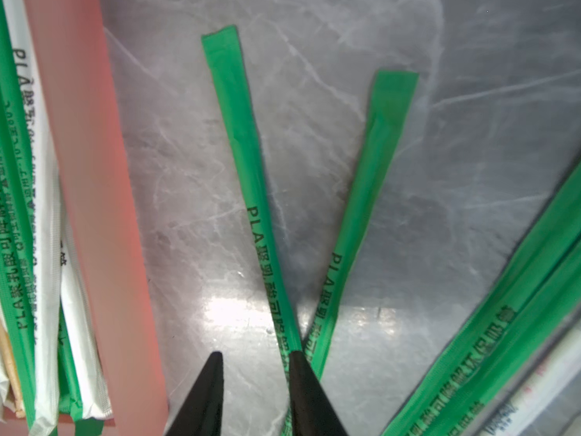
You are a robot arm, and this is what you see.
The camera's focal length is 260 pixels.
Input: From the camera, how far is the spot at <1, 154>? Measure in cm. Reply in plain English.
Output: Approximately 10.2 cm.
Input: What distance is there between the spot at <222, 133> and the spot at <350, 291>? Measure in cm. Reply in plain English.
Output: It comes to 8.5 cm.
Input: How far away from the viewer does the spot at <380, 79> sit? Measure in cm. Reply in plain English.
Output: I'd estimate 10.5 cm.
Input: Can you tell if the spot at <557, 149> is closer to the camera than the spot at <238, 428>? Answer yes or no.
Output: Yes
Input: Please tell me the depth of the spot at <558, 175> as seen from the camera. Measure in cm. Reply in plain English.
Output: Roughly 11.0 cm from the viewpoint.
